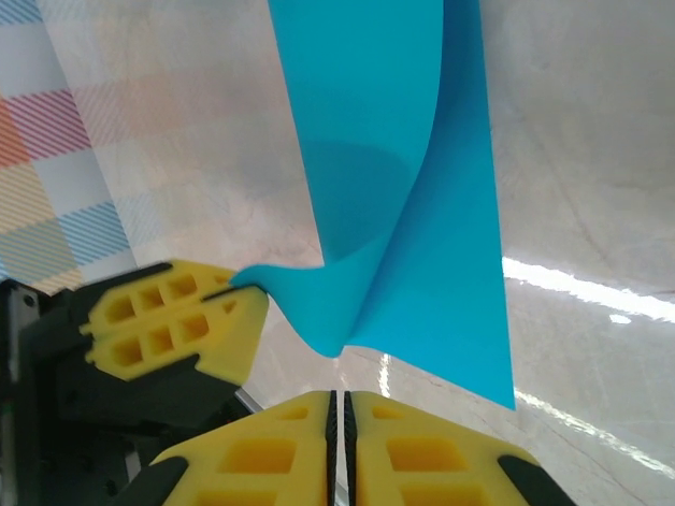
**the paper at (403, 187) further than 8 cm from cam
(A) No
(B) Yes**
(B) Yes

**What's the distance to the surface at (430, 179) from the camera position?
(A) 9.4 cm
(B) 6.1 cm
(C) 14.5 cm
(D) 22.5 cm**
(C) 14.5 cm

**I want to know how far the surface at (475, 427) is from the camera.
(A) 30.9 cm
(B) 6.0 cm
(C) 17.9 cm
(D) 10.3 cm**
(C) 17.9 cm

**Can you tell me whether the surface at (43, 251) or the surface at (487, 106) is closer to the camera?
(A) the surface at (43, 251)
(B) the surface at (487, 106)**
(B) the surface at (487, 106)

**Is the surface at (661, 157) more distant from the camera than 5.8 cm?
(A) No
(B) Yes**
(B) Yes

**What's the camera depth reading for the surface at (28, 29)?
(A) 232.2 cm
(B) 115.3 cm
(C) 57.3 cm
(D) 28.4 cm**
(C) 57.3 cm

